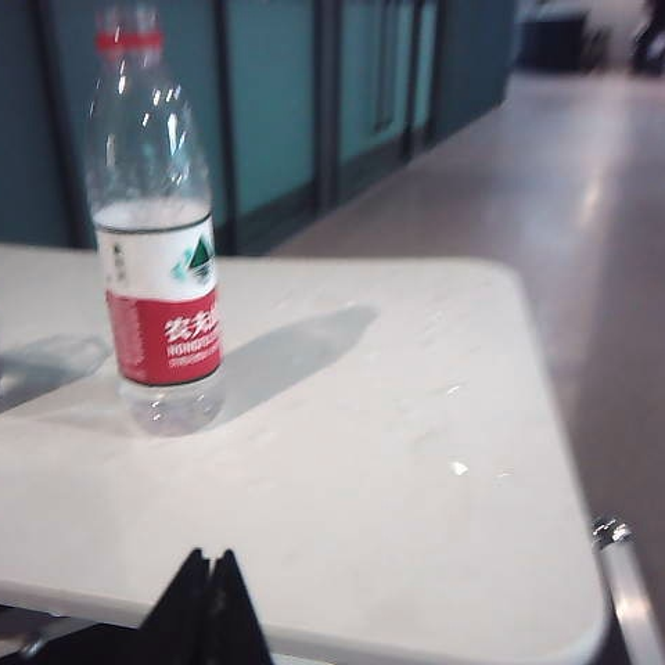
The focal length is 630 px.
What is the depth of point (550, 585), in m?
0.266
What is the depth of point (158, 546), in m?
0.294
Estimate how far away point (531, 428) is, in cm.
36.9
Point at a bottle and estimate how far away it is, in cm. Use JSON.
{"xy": [148, 190], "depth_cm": 30.6}
